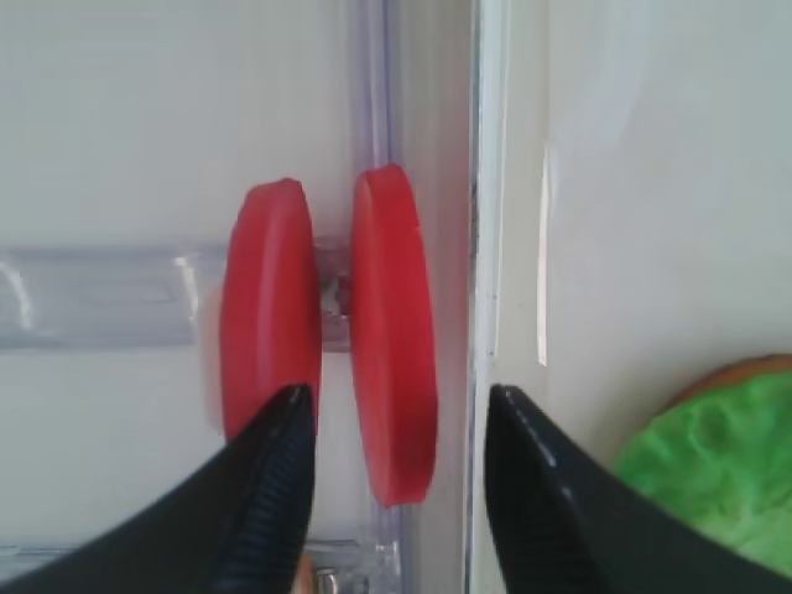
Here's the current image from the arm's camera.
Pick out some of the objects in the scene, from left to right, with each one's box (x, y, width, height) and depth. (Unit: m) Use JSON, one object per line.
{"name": "clear plastic container", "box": [0, 0, 471, 594], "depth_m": 0.182}
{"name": "red oval object", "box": [220, 179, 102, 260], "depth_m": 0.114}
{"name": "red oval object", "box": [350, 166, 88, 340], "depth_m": 0.115}

